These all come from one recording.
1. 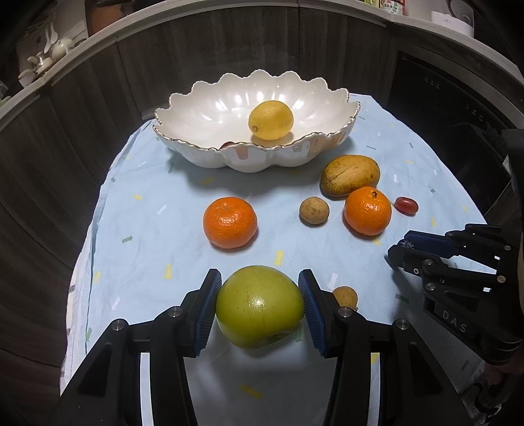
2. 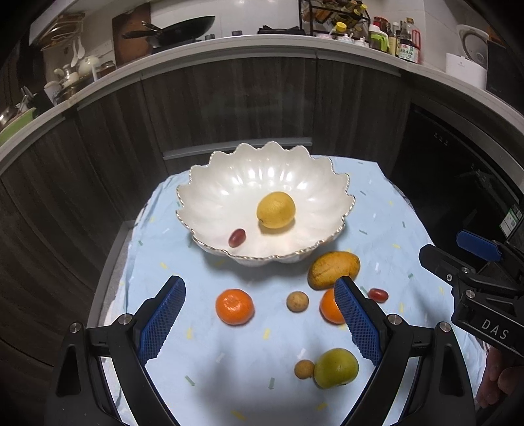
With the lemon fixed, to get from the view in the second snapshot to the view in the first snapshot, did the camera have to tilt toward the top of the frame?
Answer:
no
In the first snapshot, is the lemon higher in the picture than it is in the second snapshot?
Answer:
yes
